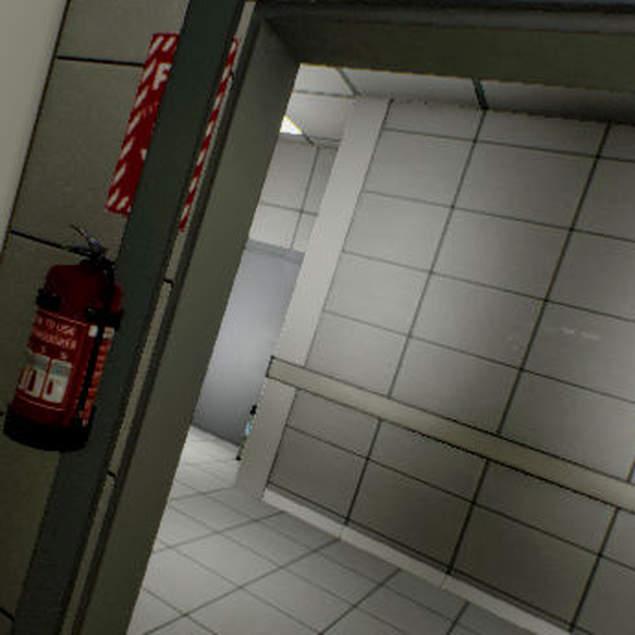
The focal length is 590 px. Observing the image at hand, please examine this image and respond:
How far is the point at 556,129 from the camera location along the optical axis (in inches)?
168

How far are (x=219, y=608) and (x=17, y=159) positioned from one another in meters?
2.41

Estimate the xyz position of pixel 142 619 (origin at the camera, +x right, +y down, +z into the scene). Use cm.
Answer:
(-77, 133, 242)

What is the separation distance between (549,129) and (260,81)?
338cm

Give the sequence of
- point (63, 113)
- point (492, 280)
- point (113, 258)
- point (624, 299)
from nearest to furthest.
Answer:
point (113, 258) < point (63, 113) < point (624, 299) < point (492, 280)

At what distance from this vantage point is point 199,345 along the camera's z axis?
150cm

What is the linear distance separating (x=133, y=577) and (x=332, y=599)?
208 centimetres

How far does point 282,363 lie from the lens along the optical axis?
4759 mm

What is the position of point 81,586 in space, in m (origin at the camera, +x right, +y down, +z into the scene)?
(-0.59, 0.67, 1.36)

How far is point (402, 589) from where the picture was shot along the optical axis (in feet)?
12.3

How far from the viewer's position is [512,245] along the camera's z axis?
4252mm

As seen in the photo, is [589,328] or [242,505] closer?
[589,328]

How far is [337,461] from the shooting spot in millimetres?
4496

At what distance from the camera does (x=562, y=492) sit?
386 centimetres

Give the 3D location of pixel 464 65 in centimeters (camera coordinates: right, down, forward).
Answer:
(31, -52, 134)

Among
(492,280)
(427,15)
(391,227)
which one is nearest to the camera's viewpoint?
(427,15)

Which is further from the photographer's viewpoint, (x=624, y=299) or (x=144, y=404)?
(x=624, y=299)

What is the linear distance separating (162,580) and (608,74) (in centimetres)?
275

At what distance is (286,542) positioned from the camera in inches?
154

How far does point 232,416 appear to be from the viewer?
635cm

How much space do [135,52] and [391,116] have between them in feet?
11.5

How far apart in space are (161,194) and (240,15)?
434 mm

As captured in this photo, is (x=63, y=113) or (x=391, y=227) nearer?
(x=63, y=113)
